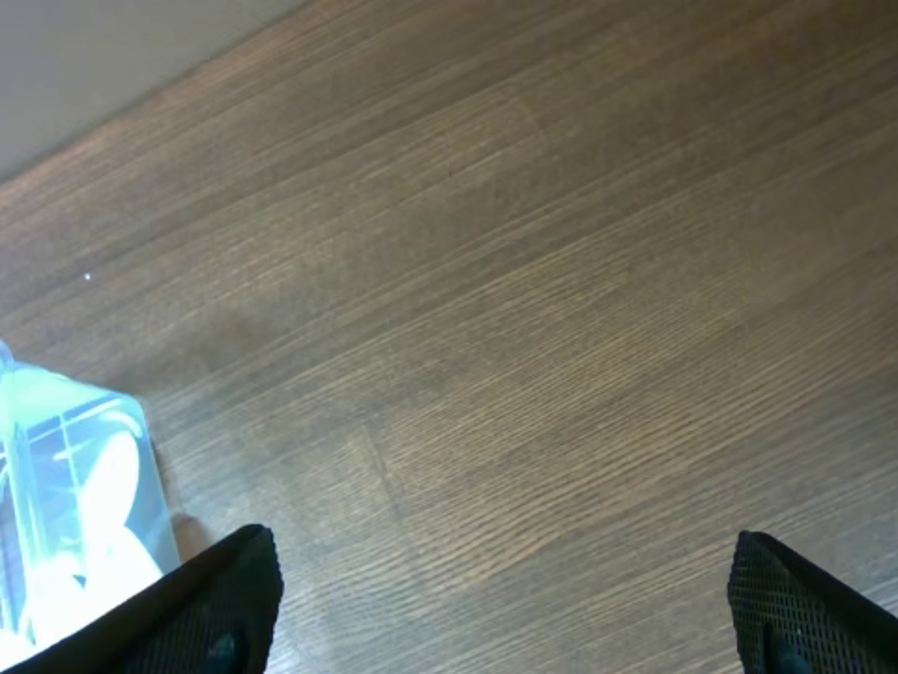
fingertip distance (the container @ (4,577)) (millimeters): 393
